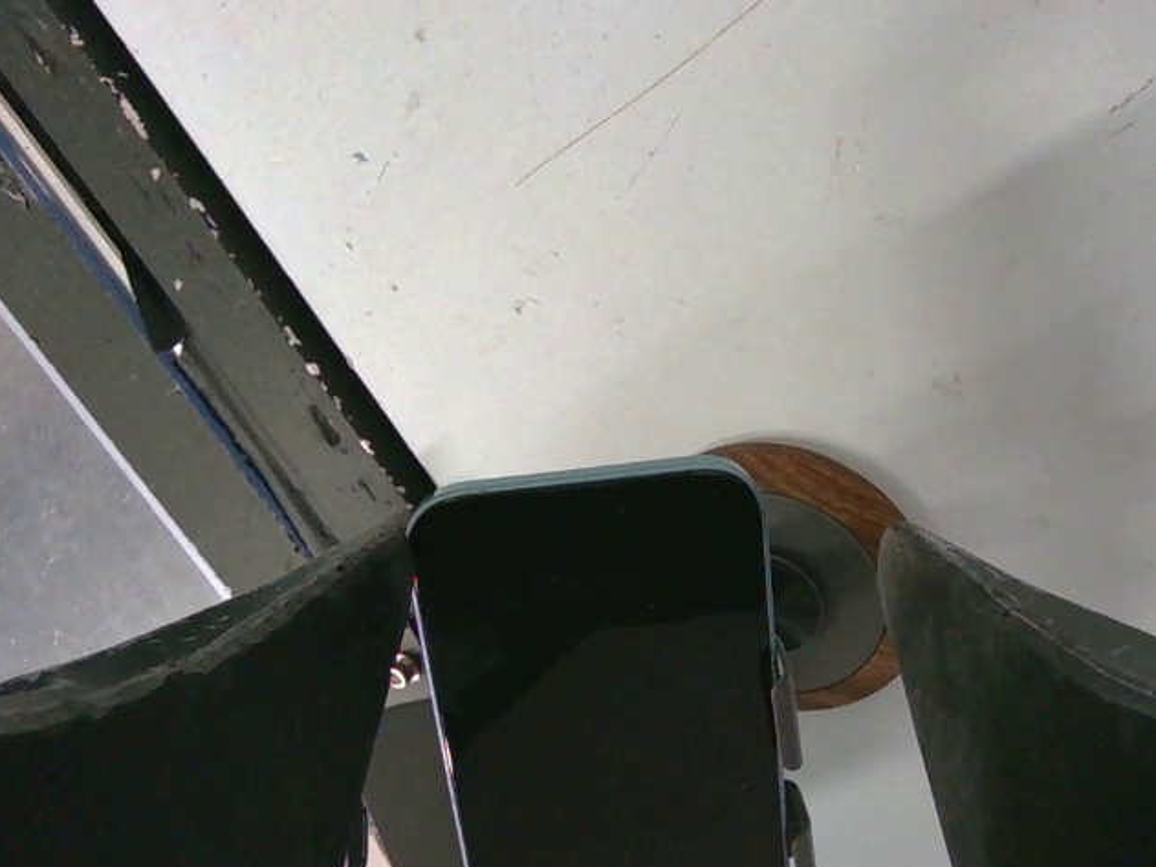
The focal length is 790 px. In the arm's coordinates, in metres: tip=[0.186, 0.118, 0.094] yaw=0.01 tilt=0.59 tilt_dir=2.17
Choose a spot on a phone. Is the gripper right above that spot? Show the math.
Phone: pixel (592, 600)
Spot straight below the gripper: (642, 536)
Gap right in the picture ≈ -0.008 m
Gap up in the picture ≈ -0.012 m
Picture right, in the arm's axes = (cos(yaw), sin(yaw)) = (cos(0.01), sin(0.01)) = (1.000, 0.010)
Picture up, in the arm's axes = (-sin(yaw), cos(yaw)) = (-0.010, 1.000)
Move = gap right · picture right + gap up · picture up = -0.008 · (1.000, 0.010) + (-0.012) · (-0.010, 1.000) = (-0.008, -0.012) m
Goal = tip + move = (0.186, 0.118) + (-0.008, -0.012) = (0.178, 0.106) m
Length of the move = √((-0.008)² + (-0.012)²) = 0.014 m
Lined up (within 0.02 m)? 0.014 < 0.02, so yes
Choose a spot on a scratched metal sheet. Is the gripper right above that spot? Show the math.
Scratched metal sheet: pixel (32, 563)
Spot straight below the gripper: (642, 536)
Gap right in the picture ≈ -0.363 m
Gap up in the picture ≈ -0.130 m
Picture right, in the arm's axes = (cos(yaw), sin(yaw)) = (cos(0.01), sin(0.01)) = (1.000, 0.010)
Picture up, in the arm's axes = (-sin(yaw), cos(yaw)) = (-0.010, 1.000)
Move = gap right · picture right + gap up · picture up = -0.363 · (1.000, 0.010) + (-0.130) · (-0.010, 1.000) = (-0.362, -0.134) m
Goal = tip + move = (0.186, 0.118) + (-0.362, -0.134) = (-0.176, -0.016) m
Length of the move = √((-0.362)² + (-0.134)²) = 0.386 m
Lined up (within 0.02 m)? 0.386 ≥ 0.02, so no
